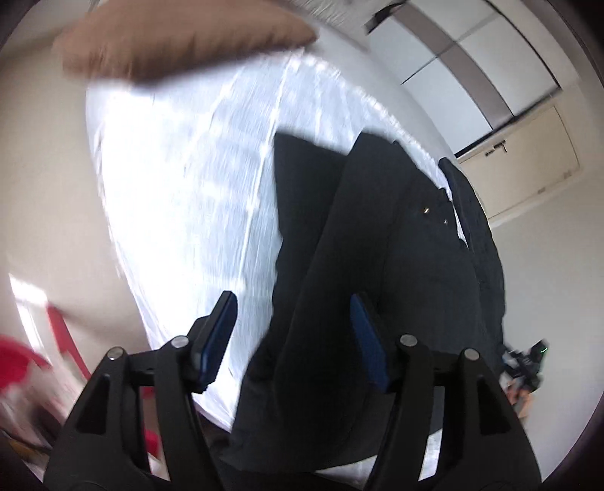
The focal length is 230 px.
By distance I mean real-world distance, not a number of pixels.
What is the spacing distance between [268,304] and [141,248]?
0.104 meters

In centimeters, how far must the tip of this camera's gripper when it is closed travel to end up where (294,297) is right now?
4.5

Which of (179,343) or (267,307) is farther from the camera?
(267,307)

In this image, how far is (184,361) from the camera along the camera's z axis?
67 mm

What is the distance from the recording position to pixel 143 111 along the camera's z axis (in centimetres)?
17.2

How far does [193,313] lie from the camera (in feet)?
0.462

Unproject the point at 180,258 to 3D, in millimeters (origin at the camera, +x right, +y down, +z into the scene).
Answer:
(-79, 12, 150)

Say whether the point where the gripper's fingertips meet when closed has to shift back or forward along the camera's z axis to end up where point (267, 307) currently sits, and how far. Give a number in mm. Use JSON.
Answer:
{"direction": "forward", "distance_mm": 39}

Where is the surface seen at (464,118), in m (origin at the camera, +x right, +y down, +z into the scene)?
(1.659, -1.179, 1.552)

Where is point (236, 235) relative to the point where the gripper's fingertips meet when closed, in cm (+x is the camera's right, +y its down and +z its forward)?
(-4.4, -3.9, 4.8)

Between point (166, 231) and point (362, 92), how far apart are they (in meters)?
0.647

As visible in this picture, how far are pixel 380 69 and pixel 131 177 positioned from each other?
61.93 inches

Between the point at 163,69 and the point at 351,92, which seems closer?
the point at 163,69

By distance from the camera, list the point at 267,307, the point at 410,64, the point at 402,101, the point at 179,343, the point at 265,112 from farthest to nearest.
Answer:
the point at 410,64 > the point at 402,101 > the point at 265,112 > the point at 267,307 > the point at 179,343

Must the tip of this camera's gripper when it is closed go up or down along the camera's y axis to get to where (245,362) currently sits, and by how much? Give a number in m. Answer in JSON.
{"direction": "down", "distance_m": 0.049}

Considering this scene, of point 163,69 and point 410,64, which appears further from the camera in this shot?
point 410,64

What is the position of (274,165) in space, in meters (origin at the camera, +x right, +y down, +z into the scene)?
(-0.019, -0.077, 0.229)

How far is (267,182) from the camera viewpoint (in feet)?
0.712

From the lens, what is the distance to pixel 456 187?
2.060ft

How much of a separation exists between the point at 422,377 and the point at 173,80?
333 mm

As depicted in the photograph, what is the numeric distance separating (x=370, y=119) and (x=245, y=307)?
0.497m

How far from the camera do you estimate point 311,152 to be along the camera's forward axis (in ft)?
0.853

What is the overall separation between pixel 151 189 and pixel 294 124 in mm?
205

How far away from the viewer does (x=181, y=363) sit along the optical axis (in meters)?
0.064

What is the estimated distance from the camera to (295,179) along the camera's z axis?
0.227 meters

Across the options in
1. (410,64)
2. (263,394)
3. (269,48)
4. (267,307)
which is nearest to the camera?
(263,394)

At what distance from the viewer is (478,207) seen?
0.705m
